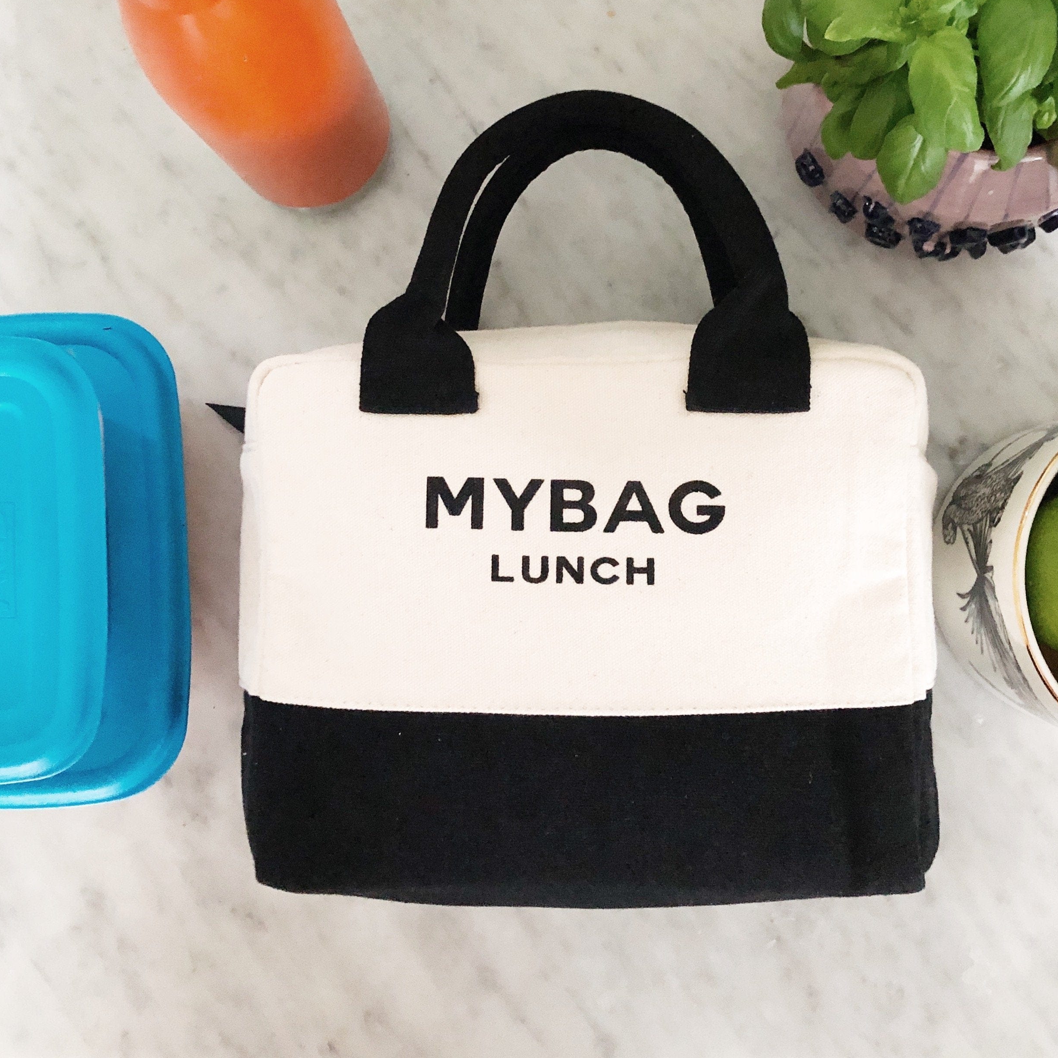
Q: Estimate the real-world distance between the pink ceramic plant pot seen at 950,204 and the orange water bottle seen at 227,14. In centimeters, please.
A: 25.1 cm
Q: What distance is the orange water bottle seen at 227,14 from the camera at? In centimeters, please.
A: Maybe 44.8 cm.
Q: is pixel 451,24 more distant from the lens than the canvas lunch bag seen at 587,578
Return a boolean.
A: True
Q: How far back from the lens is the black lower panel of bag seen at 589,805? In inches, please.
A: It's roughly 18.1 in from the lens.
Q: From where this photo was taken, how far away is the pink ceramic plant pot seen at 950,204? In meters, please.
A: 0.493 m from the camera.
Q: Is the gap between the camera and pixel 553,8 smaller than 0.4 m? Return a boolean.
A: False
